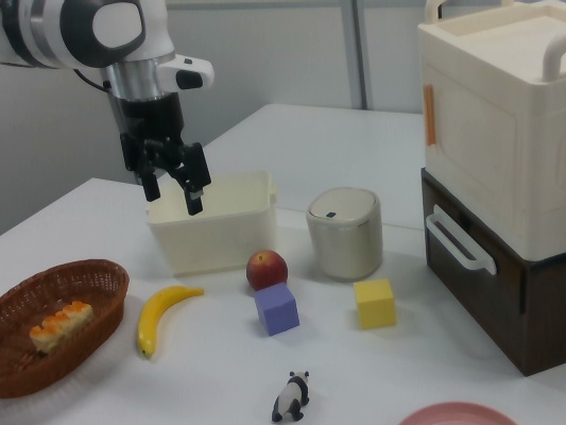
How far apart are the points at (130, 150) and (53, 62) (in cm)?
20.6
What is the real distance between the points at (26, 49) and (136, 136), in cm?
16.8
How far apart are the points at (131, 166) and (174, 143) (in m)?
0.113
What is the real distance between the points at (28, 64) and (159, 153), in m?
0.187
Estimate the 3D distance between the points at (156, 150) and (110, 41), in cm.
18.9
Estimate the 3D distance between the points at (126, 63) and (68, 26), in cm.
10.9
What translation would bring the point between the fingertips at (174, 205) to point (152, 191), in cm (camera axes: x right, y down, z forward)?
-3.7, -2.1, 1.5
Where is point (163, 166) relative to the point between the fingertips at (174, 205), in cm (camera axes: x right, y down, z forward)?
-0.4, -5.0, -4.7
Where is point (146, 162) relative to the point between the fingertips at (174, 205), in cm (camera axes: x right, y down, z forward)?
-3.0, -5.8, -3.7
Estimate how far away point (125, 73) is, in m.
0.792
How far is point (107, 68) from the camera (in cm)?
80.6
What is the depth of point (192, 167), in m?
0.848
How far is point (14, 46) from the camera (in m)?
0.722
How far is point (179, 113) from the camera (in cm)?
85.6
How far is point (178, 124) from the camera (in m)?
0.856
